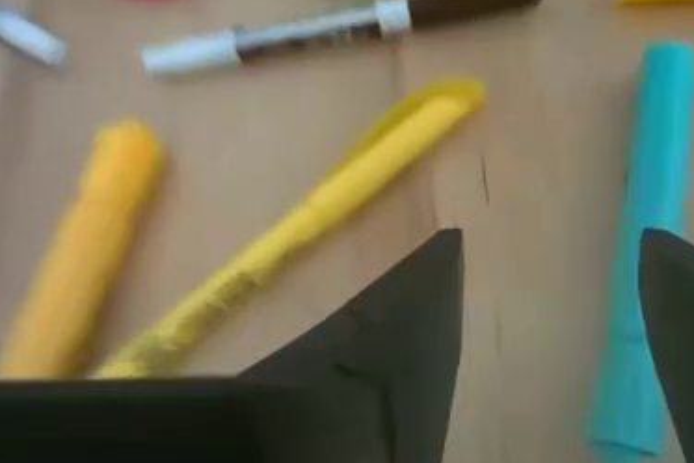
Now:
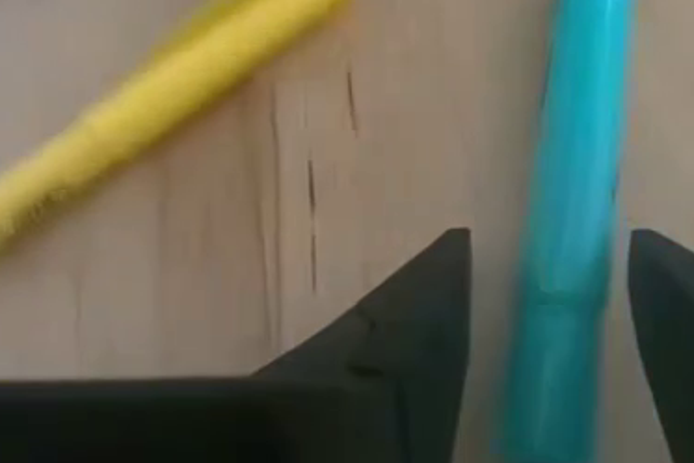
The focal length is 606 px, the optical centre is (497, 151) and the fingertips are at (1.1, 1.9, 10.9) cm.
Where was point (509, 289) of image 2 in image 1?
[600, 328]
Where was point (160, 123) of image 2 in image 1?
[357, 198]
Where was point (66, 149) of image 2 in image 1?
[299, 217]
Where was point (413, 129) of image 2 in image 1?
[530, 203]
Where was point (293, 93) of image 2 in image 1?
[443, 176]
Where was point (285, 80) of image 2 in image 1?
[438, 167]
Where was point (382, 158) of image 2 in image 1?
[507, 226]
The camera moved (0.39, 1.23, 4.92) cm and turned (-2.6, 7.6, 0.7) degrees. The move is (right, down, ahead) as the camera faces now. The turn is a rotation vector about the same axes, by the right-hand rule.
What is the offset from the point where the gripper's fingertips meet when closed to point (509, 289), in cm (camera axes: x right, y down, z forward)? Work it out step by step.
Match in image 1: (600, 328)
Lens distortion: small
With the camera's turn undone = (600, 328) rotated by (2.6, -7.6, -0.7) degrees = (520, 296)
Disparity in x = 520 - 509 = 11 px
Pixels from centre = 520 - 497 = 23 px
Depth = (focal length * move right - pixels from centre * move ahead) / disparity = (606 * 0.39 - 23 * 4.92) / 11 = (236.34 - 113.16) / 11 = 123.18 / 11 = 11.2 cm
Right of the camera = (x - centre x) * depth / focal length = (509 - 497) * 11.2 / 606 = 0.2 cm
Down from the camera = (y - centre y) * depth / focal length = (289 - 151) * 11.2 / 606 = 2.6 cm
From the fingertips = (right, down, depth) - fingertips = (0.2, 2.6, 11.2) - (1.1, 1.9, 10.9) = (-0.9, 0.7, 0.3) cm
Would closing now pinch that exact spot? yes
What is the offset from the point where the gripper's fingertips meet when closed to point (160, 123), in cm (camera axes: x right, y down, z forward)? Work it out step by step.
Match in image 1: (357, 198)
Lens distortion: small
With the camera's turn undone = (357, 198) rotated by (2.6, -7.6, -0.7) degrees = (270, 174)
Disparity in x = 270 - 160 = 110 px
Pixels from centre = 270 - 497 = -227 px
Depth = (focal length * move right - pixels from centre * move ahead) / disparity = (606 * 0.39 - (-227) * 4.92) / 110 = (236.34 - (-1116.84)) / 110 = 1353.18 / 110 = 12.3 cm
Right of the camera = (x - centre x) * depth / focal length = (160 - 497) * 12.3 / 606 = -6.8 cm
Down from the camera = (y - centre y) * depth / focal length = (123 - 151) * 12.3 / 606 = -0.6 cm
From the fingertips = (right, down, depth) - fingertips = (-6.8, -0.6, 12.3) - (1.1, 1.9, 10.9) = (-7.9, -2.5, 1.4) cm
Would closing now pinch that exact spot? no
